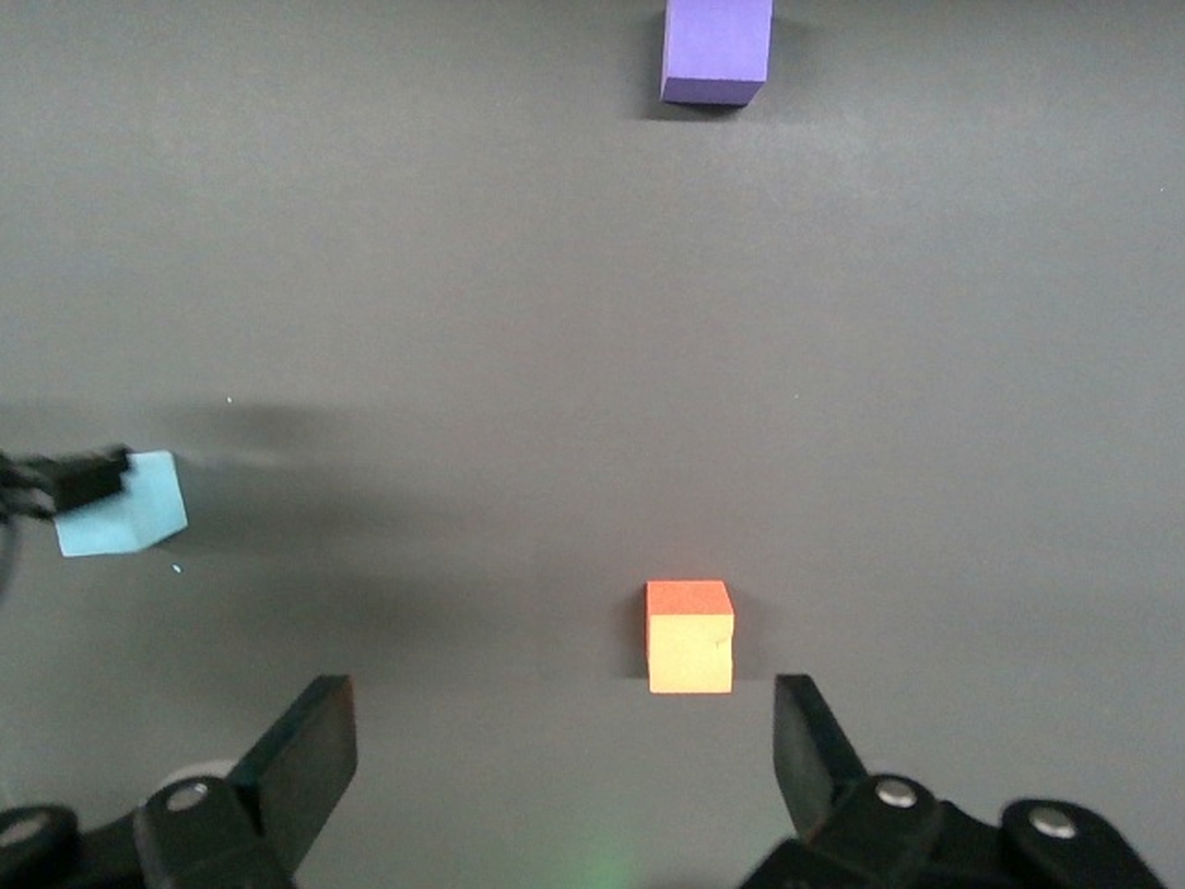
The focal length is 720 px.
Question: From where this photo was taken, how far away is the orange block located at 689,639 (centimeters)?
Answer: ~52.2 centimeters

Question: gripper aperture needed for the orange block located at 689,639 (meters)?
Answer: ~0.063 meters

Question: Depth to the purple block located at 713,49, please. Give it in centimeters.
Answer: ~43.7 centimeters

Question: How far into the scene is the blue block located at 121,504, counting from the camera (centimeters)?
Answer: ~50.8 centimeters

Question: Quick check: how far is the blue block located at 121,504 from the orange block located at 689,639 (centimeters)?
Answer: ~42.0 centimeters

